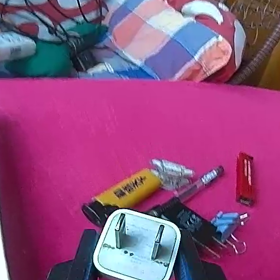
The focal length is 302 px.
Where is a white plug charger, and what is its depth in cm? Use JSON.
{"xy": [137, 256], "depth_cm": 9.8}
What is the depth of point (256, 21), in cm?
58.0
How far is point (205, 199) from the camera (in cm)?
28.7
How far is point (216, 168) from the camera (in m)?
0.316
